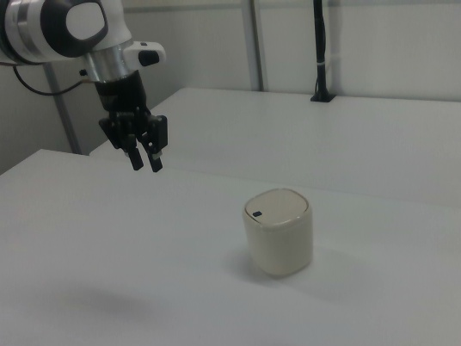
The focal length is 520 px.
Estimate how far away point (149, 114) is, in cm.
88.2
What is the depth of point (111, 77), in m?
0.83
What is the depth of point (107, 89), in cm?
84.2
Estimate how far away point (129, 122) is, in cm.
88.5
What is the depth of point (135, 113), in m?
0.88
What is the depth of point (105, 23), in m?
0.77
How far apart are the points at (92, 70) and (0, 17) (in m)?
0.15
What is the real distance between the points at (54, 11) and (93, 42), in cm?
7.0
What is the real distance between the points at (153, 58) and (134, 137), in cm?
16.0
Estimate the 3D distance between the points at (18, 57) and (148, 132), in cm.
24.0
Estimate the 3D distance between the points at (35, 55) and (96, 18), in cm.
10.2
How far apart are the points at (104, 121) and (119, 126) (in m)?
0.04
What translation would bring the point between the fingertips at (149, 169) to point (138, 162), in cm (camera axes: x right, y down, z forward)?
-2.1, -1.3, 0.3
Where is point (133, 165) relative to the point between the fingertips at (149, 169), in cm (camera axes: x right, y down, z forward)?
-2.8, -0.6, -0.2
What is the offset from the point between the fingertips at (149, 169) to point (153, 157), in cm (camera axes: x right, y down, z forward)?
1.4, -1.7, -3.3
